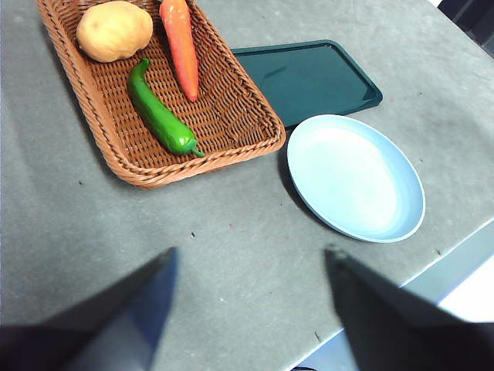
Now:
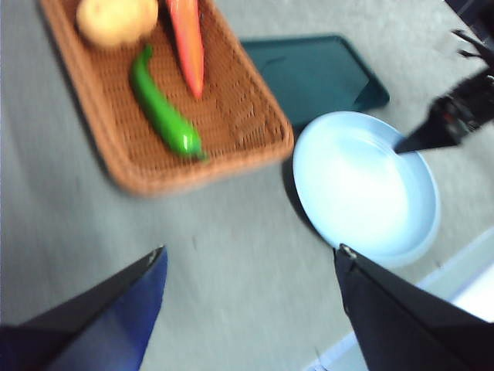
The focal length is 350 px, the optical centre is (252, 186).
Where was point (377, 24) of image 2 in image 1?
[368, 30]
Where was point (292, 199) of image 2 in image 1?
[290, 192]
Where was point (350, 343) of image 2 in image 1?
hidden
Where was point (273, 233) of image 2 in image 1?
[271, 225]
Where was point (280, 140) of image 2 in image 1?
[273, 137]
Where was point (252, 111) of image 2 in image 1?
[245, 112]
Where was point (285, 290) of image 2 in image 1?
[285, 278]
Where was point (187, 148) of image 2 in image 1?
[182, 146]
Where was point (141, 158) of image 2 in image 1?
[139, 158]
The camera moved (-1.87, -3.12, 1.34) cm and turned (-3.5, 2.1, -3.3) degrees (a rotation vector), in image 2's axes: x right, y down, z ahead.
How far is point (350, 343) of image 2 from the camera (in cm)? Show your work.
In image 1: hidden, so can't triangulate
Estimated depth ~ 35.8 cm
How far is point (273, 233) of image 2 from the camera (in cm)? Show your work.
In image 1: (271, 225)
Lens distortion: small
Without the rotation = (271, 225) rotated by (3.5, -2.1, 3.3) degrees = (256, 204)
Parallax in y = 204 - 233 = -29 px
Pixels from centre = 204 - 186 = 18 px
Depth = (focal length * move down - pixels from centre * move ahead) / parallax = (350 * (-3.12) - 18 * 1.34) / (-29) = (-1092 - 24.12) / (-29) = -1116.12 / (-29) = 38.5 cm
